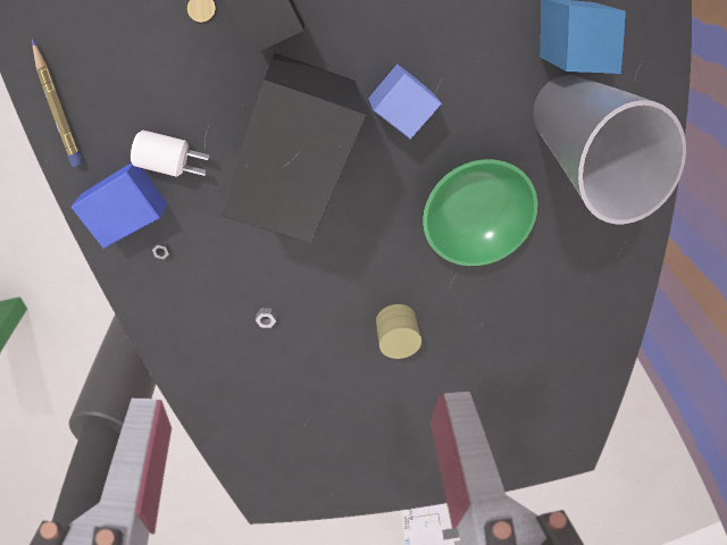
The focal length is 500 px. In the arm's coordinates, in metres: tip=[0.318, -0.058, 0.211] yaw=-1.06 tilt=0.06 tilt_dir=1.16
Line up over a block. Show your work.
Block: at (266, 21)
Spot straight below the gripper: (307, 169)
Offset right in the picture: about -0.024 m
Offset up in the picture: about 0.079 m
Picture right, in the arm's axes = (cos(yaw), sin(yaw)) = (cos(-1.06), sin(-1.06)) = (0.489, -0.872)
Picture up, in the arm's axes = (-sin(yaw), cos(yaw)) = (0.872, 0.489)
Move = offset right * picture right + offset up * picture up = -0.024 * (0.489, -0.872) + 0.079 * (0.872, 0.489) = (0.057, 0.060) m
Goal = tip + move = (0.318, -0.058) + (0.057, 0.060) = (0.375, 0.002) m
Distance to move = sqrt(0.057^2 + 0.060^2) = 0.083 m
Lined up already (within 0.02 m)? 0.083 >= 0.02, so no
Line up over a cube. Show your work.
Cube: at (403, 101)
Spot straight below the gripper: (307, 169)
Offset right in the picture: about 0.062 m
Offset up in the picture: about 0.027 m
Picture right, in the arm's axes = (cos(yaw), sin(yaw)) = (cos(-1.06), sin(-1.06)) = (0.489, -0.872)
Picture up, in the arm's axes = (-sin(yaw), cos(yaw)) = (0.872, 0.489)
Move = offset right * picture right + offset up * picture up = 0.062 * (0.489, -0.872) + 0.027 * (0.872, 0.489) = (0.054, -0.041) m
Goal = tip + move = (0.318, -0.058) + (0.054, -0.041) = (0.372, -0.099) m
Distance to move = sqrt(0.054^2 + (-0.041)^2) = 0.068 m
Lined up already (within 0.02 m)? 0.068 >= 0.02, so no
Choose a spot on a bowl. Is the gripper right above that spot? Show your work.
Bowl: at (479, 212)
Spot straight below the gripper: (307, 169)
Offset right in the picture: about 0.137 m
Offset up in the picture: about -0.068 m
Picture right, in the arm's axes = (cos(yaw), sin(yaw)) = (cos(-1.06), sin(-1.06)) = (0.489, -0.872)
Picture up, in the arm's axes = (-sin(yaw), cos(yaw)) = (0.872, 0.489)
Move = offset right * picture right + offset up * picture up = 0.137 * (0.489, -0.872) + (-0.068) * (0.872, 0.489) = (0.008, -0.153) m
Goal = tip + move = (0.318, -0.058) + (0.008, -0.153) = (0.326, -0.211) m
Distance to move = sqrt(0.008^2 + (-0.153)^2) = 0.153 m
Lined up (within 0.02 m)? 0.153 >= 0.02, so no
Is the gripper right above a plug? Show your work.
Plug: at (164, 153)
Spot straight below the gripper: (307, 169)
Offset right in the picture: about -0.100 m
Offset up in the picture: about -0.011 m (as if seen from straight overhead; perspective puts the point's pixel above the landing spot)
Picture right, in the arm's axes = (cos(yaw), sin(yaw)) = (cos(-1.06), sin(-1.06)) = (0.489, -0.872)
Picture up, in the arm's axes = (-sin(yaw), cos(yaw)) = (0.872, 0.489)
Move = offset right * picture right + offset up * picture up = -0.100 * (0.489, -0.872) + (-0.011) * (0.872, 0.489) = (-0.058, 0.082) m
Goal = tip + move = (0.318, -0.058) + (-0.058, 0.082) = (0.260, 0.024) m
Distance to move = sqrt((-0.058)^2 + 0.082^2) = 0.100 m
Lined up (within 0.02 m)? 0.100 >= 0.02, so no
